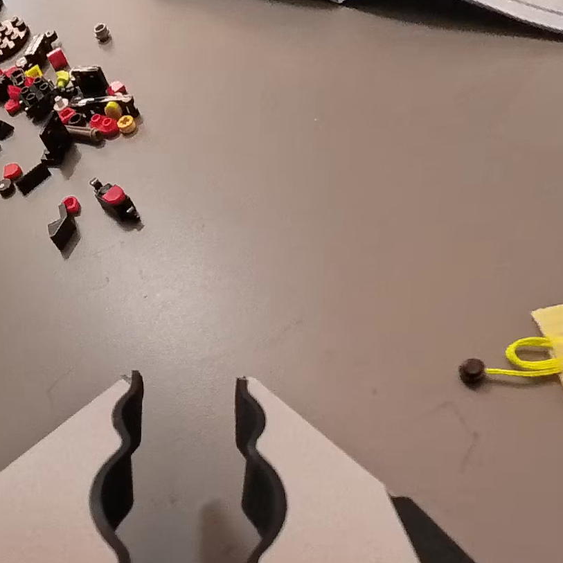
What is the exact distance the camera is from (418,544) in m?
0.081

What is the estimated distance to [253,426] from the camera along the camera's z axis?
12.1 cm

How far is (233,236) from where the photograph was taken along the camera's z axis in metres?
0.220

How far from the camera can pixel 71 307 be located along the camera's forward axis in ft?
0.703

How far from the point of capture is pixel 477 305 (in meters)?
0.183

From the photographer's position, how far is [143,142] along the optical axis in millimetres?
265
